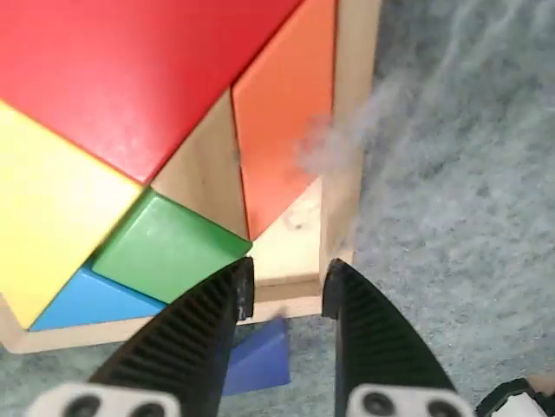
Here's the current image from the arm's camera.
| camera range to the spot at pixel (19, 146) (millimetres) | 101 |
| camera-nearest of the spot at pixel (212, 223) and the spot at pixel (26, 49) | spot at pixel (26, 49) |
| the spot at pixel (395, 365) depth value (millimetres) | 85 |
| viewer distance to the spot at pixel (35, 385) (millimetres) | 161 |
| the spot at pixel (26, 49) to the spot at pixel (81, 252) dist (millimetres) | 58 |
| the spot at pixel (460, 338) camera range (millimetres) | 184 |
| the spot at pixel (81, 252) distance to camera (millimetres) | 120 |
